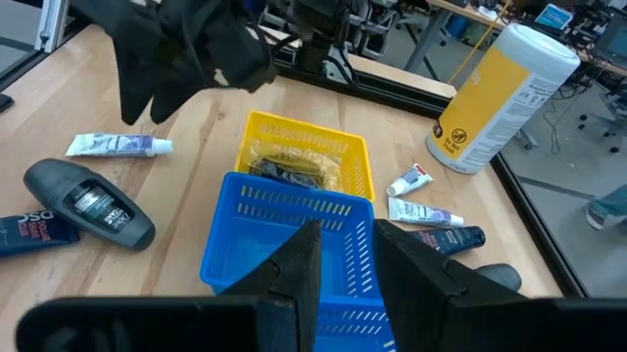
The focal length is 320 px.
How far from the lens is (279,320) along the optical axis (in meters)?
0.04

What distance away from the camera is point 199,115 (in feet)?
1.42

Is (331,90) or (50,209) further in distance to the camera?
(331,90)

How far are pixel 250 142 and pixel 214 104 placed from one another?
129mm

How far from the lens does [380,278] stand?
0.312ft

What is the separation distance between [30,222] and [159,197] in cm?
10.2

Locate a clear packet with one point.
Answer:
(293, 168)

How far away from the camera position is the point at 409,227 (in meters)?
0.41

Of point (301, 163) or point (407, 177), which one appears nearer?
point (301, 163)

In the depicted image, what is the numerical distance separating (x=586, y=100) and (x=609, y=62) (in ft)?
5.23

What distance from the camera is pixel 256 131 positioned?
15.40 inches

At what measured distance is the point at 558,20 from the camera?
217.3 cm

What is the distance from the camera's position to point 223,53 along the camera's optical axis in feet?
0.85

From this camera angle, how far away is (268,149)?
1.312 feet

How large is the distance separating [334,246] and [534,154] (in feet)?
9.70

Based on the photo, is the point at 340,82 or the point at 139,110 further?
the point at 340,82

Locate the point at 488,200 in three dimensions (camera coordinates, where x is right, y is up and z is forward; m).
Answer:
(0.278, -0.037, 0.506)

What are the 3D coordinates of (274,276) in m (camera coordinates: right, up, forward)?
(-0.008, -0.020, 0.065)
